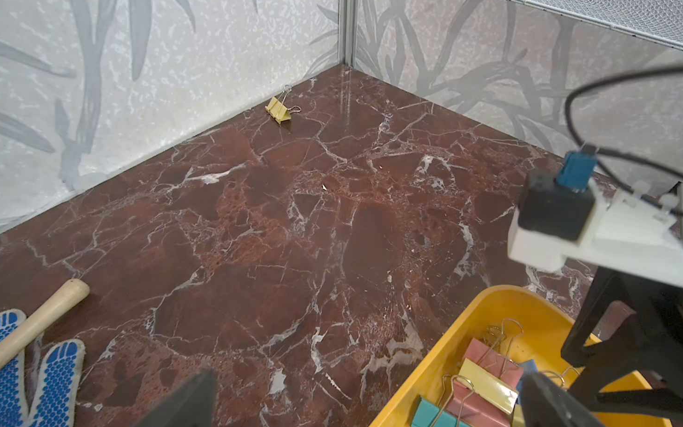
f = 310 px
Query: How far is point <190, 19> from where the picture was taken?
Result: Somewhere near 19.6 inches.
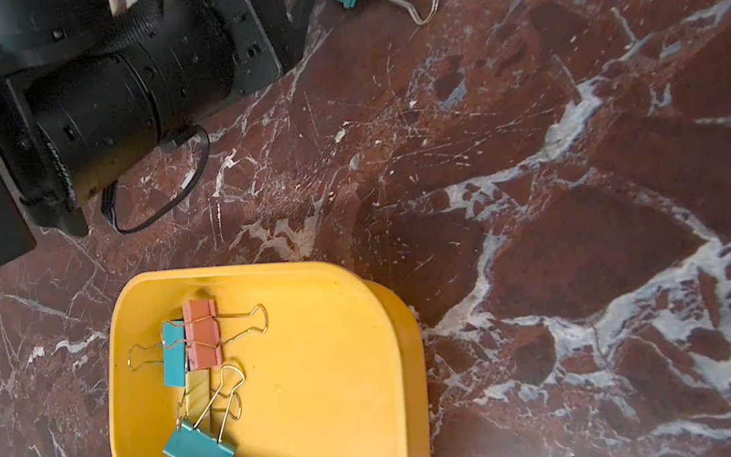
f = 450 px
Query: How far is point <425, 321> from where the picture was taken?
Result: Somewhere near 11.2 inches.
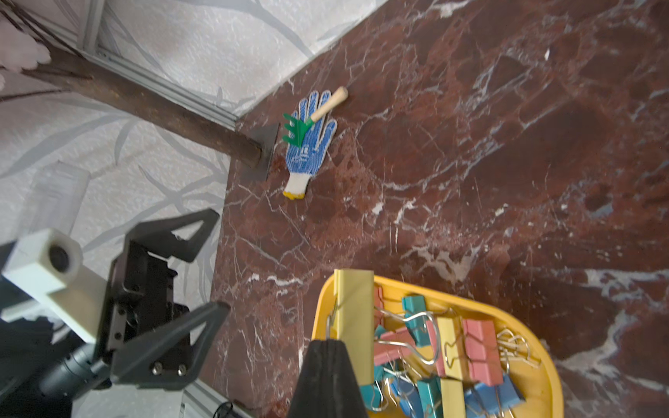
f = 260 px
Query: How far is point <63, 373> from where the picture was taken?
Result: Somewhere near 8.8 inches.
